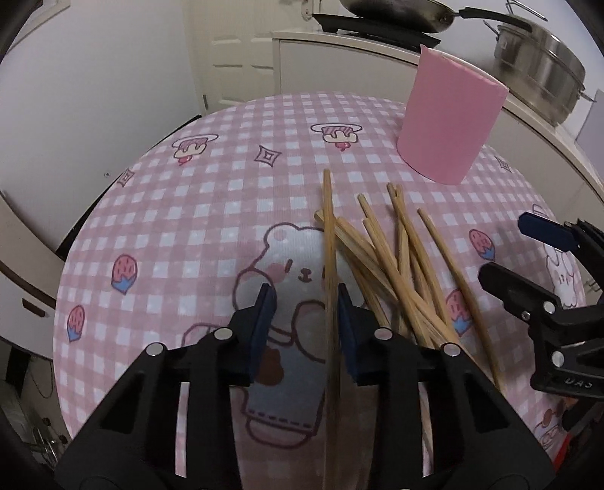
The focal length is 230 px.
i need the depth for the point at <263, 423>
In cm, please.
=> About 8.7 cm
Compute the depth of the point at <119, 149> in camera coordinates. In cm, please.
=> About 99.9 cm
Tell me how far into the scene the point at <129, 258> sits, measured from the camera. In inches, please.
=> About 5.4 in
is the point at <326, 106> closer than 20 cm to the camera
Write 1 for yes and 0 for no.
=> 0
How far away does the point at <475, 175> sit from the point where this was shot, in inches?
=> About 7.8 in
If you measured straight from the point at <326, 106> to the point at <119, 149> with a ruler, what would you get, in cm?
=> About 138.6 cm
